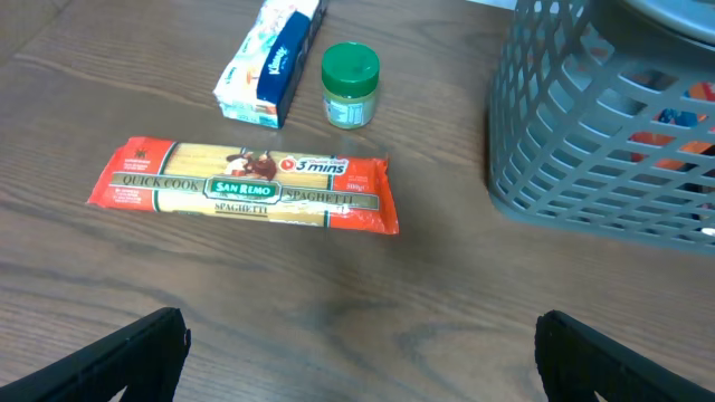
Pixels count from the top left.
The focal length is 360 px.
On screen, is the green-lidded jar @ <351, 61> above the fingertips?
yes
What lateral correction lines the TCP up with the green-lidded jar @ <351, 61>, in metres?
0.01m to the left
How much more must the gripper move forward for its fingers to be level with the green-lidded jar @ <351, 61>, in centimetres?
36cm
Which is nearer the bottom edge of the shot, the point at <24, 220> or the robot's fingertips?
the robot's fingertips
